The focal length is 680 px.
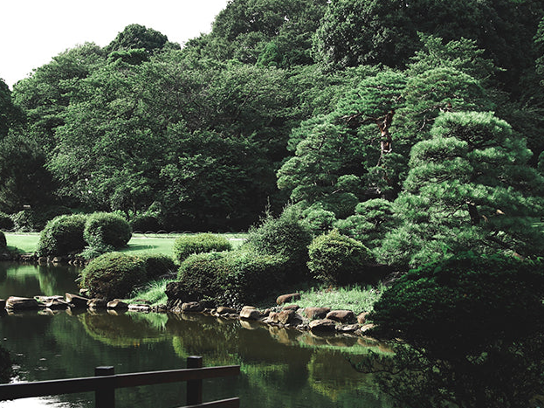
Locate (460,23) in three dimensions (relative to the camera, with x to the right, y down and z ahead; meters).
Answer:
(9.67, -9.23, 35.41)

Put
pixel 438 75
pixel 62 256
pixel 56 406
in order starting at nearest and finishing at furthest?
pixel 56 406, pixel 438 75, pixel 62 256

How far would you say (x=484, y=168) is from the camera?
46.7ft

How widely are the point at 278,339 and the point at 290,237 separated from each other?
14.7 feet

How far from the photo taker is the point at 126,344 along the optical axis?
13443mm

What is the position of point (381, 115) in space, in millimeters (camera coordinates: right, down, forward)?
(4012, -3223, 25222)

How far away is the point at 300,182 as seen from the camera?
71.8 ft

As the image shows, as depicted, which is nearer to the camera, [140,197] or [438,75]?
[438,75]

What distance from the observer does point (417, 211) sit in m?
14.8

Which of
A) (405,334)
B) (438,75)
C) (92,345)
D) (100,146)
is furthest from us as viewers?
(100,146)

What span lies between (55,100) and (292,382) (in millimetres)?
39837

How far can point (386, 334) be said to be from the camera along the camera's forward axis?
485 centimetres

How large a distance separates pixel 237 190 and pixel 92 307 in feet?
46.5

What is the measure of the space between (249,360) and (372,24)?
1054 inches

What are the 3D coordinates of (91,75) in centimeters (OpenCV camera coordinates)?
(-991, -701, 3779)

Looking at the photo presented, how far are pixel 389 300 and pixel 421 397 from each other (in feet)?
2.36

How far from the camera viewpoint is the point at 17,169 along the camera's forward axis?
3814cm

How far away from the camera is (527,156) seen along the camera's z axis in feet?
46.7

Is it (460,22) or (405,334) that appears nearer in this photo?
(405,334)

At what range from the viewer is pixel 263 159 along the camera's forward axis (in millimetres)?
32280

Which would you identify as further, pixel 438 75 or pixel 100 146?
pixel 100 146

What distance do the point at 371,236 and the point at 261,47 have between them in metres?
31.0

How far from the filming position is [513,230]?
1383cm
